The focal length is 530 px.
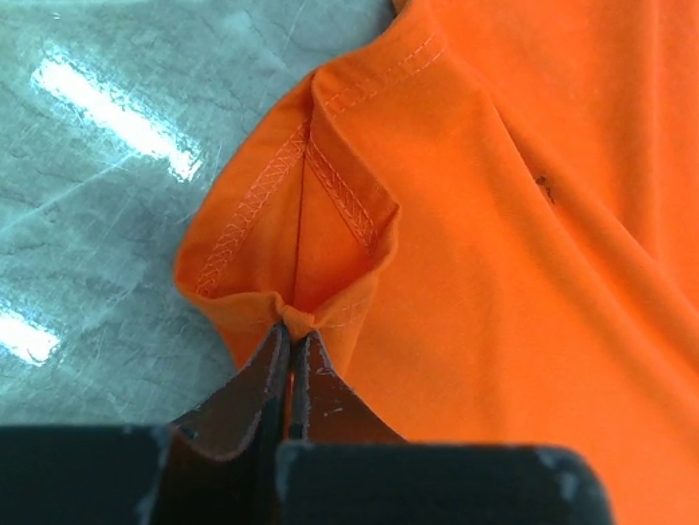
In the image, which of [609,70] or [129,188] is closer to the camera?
[129,188]

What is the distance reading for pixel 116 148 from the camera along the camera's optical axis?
153 millimetres

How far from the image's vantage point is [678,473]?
0.859 feet

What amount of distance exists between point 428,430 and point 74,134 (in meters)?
0.163

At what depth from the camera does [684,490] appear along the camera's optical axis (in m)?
0.266

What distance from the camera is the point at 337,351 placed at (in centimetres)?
18.3

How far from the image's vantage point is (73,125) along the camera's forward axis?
14.7 centimetres

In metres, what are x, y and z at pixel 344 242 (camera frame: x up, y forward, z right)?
(0.007, 0.185, -0.002)

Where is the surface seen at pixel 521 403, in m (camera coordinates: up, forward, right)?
(-0.059, 0.221, 0.071)

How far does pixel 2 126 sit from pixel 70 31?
0.108ft

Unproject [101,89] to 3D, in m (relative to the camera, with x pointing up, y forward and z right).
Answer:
(0.050, 0.149, -0.072)

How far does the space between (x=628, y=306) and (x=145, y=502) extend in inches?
9.49

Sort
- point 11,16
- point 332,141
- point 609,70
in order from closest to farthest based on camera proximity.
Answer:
point 11,16 → point 332,141 → point 609,70

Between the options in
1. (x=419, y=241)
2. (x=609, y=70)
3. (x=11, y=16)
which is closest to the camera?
(x=11, y=16)

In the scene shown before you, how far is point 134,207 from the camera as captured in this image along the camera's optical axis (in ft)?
0.514

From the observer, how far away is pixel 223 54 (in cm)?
16.2

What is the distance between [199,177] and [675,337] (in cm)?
21.7

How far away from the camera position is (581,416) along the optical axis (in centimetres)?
23.6

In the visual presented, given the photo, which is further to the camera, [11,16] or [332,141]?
[332,141]

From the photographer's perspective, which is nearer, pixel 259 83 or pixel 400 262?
pixel 259 83

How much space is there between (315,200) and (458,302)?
6.9cm

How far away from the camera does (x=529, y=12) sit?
0.202m

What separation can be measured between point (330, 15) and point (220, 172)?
0.208ft
